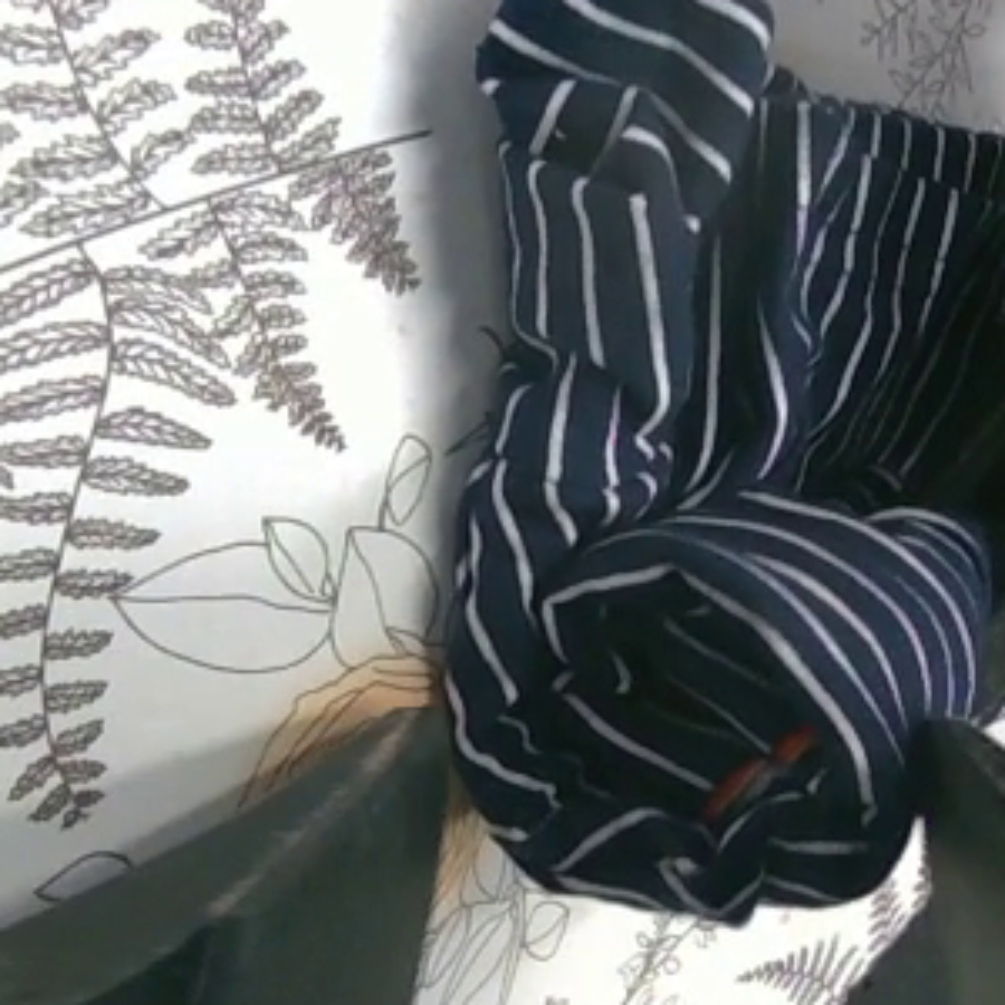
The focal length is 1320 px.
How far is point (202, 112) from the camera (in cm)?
11.9
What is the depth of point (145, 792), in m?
0.131
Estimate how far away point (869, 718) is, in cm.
13.9
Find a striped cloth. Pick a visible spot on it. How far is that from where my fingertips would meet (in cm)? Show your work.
Where the fingertips would meet: at (678, 744), depth ≈ 14.9 cm
Striped cloth: at (711, 631), depth ≈ 14.7 cm
Ahead = object depth - fingertip depth = 14.7 - 14.9 = -0.2 cm
Right of the fingertips ≈ 0.4 cm
Down from the fingertips ≈ -1.3 cm
Distance = √(ahead² + right² + down²) = √((-0.2)² + 0.4² + (-1.3)²) = 1.4 cm
